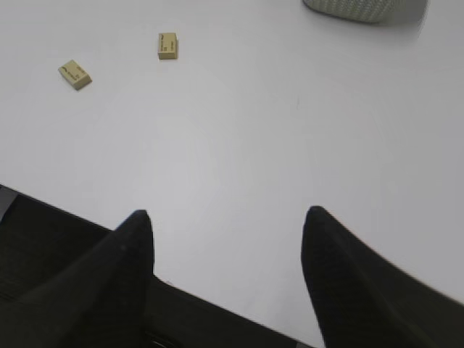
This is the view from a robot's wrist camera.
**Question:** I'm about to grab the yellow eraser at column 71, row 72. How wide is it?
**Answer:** 1 inch

